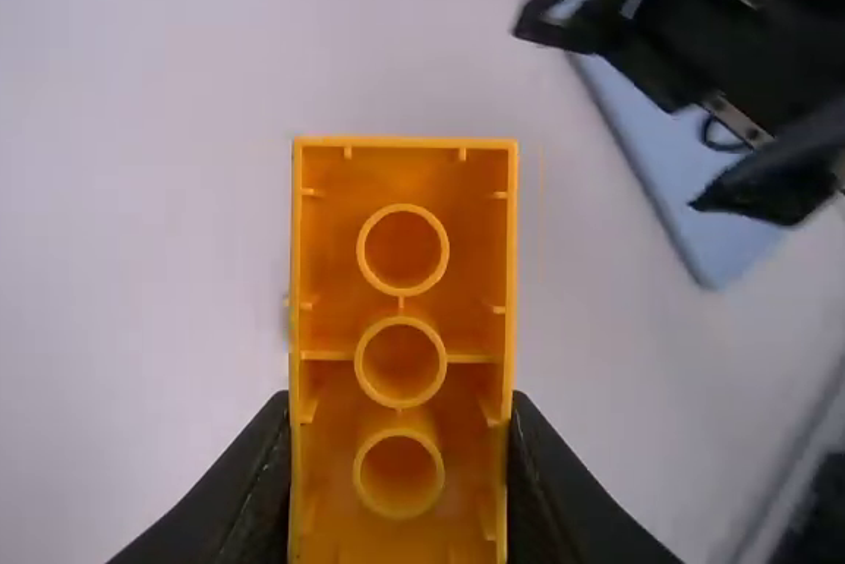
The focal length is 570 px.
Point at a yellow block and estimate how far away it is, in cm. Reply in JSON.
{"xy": [403, 299], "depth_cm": 8.9}
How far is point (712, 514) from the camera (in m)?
0.444
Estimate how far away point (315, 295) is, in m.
0.091
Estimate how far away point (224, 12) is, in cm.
39.0
